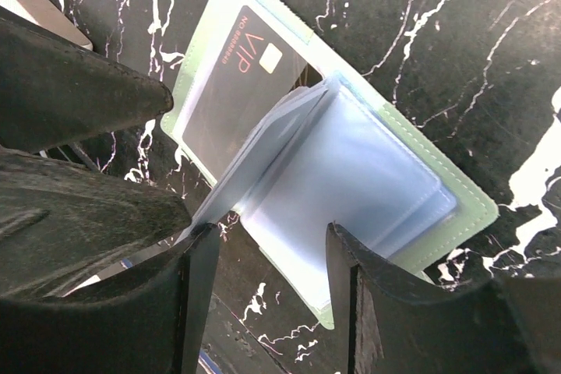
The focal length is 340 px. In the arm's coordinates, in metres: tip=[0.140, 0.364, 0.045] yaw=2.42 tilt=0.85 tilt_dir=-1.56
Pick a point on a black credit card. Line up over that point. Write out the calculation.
Black credit card: pixel (261, 69)
Going straight down, the gripper lands at: (297, 216)
Gap right in the picture ≈ -0.026 m
Gap up in the picture ≈ 0.069 m
Picture right, in the arm's axes = (cos(yaw), sin(yaw)) = (cos(2.42), sin(2.42)) = (-0.751, 0.661)
Picture up, in the arm's axes = (-sin(yaw), cos(yaw)) = (-0.661, -0.751)
Move = gap right × picture right + gap up × picture up = -0.026 × (-0.751, 0.661) + 0.069 × (-0.661, -0.751) = (-0.026, -0.069) m
Goal = tip + move = (0.140, 0.364) + (-0.026, -0.069) = (0.114, 0.295) m
Distance to move = √((-0.026)² + (-0.069)²) = 0.074 m
Lined up before moving (within 0.02 m)? 0.074 ≥ 0.02, so no
